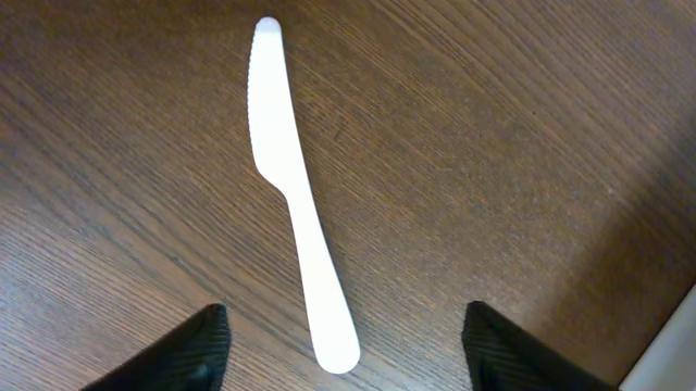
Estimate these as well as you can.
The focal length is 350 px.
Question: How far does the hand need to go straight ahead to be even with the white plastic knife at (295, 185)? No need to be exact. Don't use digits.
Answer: Nine centimetres.

